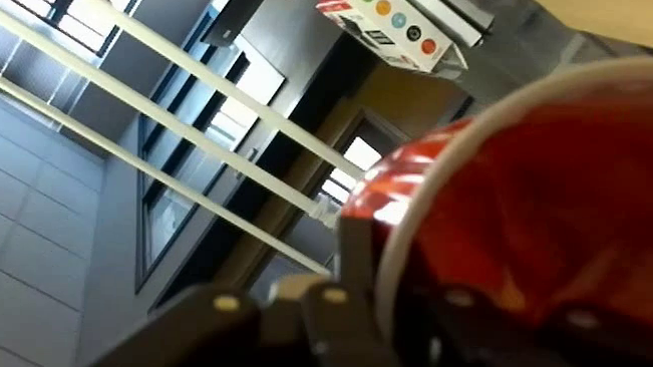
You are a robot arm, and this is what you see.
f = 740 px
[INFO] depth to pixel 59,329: 3293mm
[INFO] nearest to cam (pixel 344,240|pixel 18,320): pixel 344,240
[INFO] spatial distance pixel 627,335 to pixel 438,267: 49mm
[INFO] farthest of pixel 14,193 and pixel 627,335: pixel 14,193
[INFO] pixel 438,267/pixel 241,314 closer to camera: pixel 241,314
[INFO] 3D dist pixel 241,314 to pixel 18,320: 3387mm
